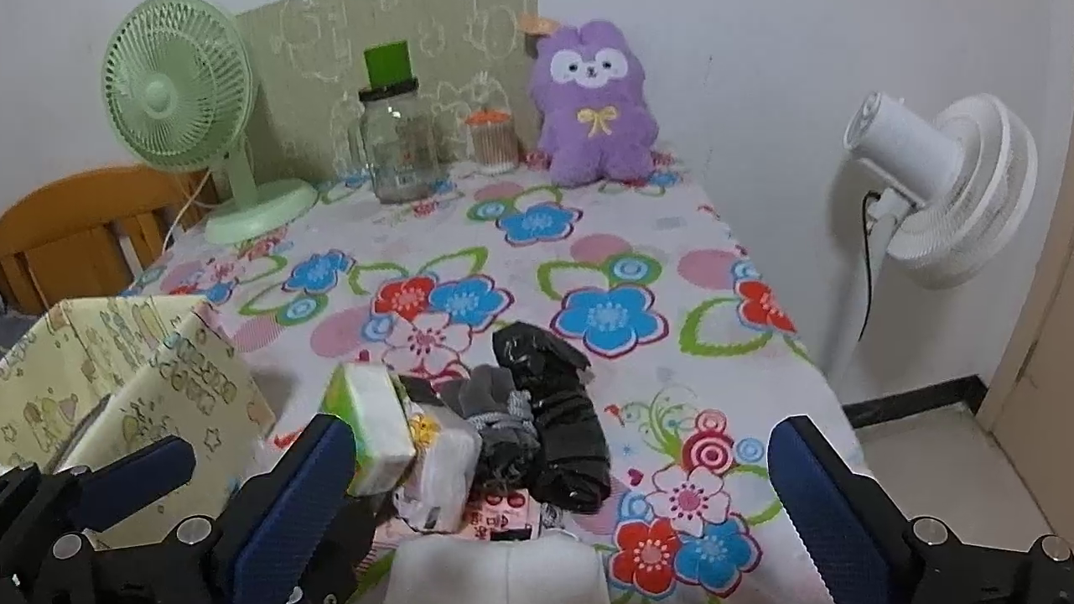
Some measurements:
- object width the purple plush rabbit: 0.118 m
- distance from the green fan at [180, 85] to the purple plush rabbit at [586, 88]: 0.459 m
